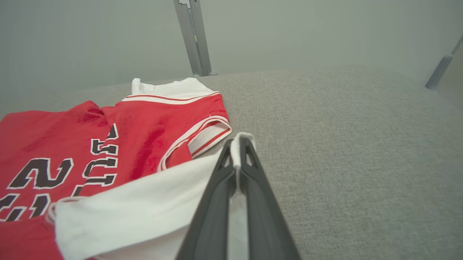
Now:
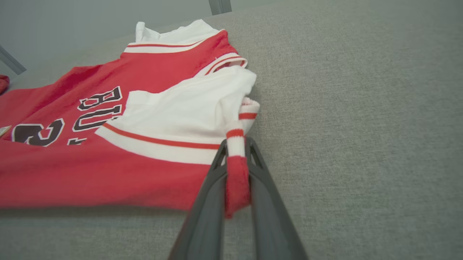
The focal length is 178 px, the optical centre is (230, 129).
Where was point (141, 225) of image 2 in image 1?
out of view
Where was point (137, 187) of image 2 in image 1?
out of view
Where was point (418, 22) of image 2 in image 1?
[387, 126]
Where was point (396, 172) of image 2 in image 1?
out of view
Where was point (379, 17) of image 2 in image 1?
[349, 116]
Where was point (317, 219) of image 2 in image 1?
out of view
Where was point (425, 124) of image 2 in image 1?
out of view
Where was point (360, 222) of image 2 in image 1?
out of view
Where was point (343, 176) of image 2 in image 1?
out of view
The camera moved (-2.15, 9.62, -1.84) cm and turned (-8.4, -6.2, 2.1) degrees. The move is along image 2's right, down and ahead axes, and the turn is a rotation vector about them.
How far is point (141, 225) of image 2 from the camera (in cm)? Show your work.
In image 1: out of view, so can't triangulate
Depth by eye ≈ 13.3 cm
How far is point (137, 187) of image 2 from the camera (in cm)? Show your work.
In image 1: out of view, so can't triangulate
Depth by eye ≈ 12.4 cm
